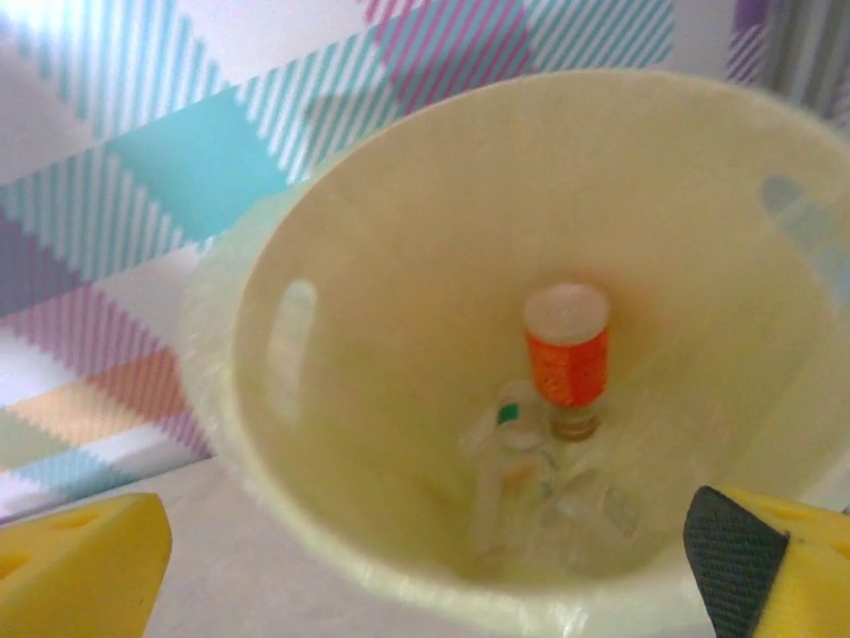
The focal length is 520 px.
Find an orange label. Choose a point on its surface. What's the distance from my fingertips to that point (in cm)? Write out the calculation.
Where the fingertips would meet: at (427, 517), depth ≈ 9.3 cm
Orange label: at (571, 372), depth ≈ 35.6 cm
Ahead = object depth - fingertip depth = 35.6 - 9.3 = 26.3 cm
Right of the fingertips ≈ 10.3 cm
Down from the fingertips ≈ 0.0 cm
Straight-line distance = √(ahead² + right² + down²) = √(26.3² + 10.3² + 0.0²) = 28.2 cm
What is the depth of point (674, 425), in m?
0.377
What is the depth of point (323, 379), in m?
0.294
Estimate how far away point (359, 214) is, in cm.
30.3
